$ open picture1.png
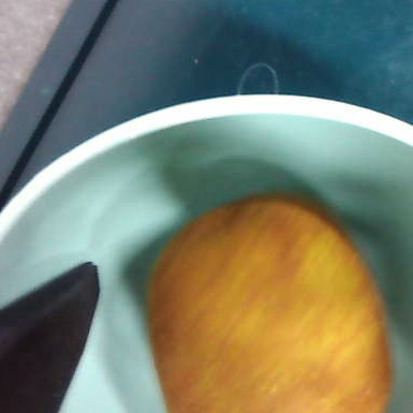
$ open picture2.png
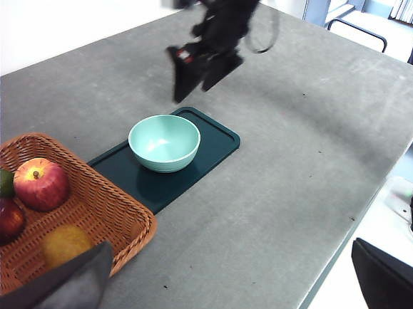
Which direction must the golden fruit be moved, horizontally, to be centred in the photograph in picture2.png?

right

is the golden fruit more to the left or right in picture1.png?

right

